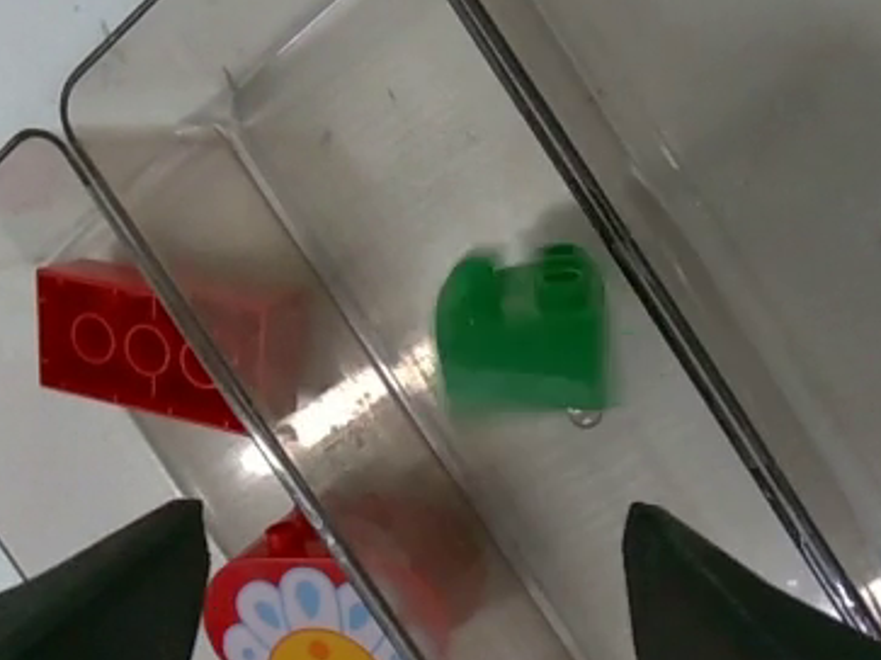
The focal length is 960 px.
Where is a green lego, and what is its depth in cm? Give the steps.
Location: (520, 328)
Opposite edges: (434, 333), (607, 327)
Apparent size = sqrt((607 - 434)**2 + (333 - 327)**2) = 173 px
Actual size ~ 3.8 cm
Depth = focal length * actual size / apparent size = 960 * 3.8 / 173 = 21.1 cm
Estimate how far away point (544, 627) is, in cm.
24.6
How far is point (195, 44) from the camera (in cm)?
19.8
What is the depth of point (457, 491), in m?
0.242
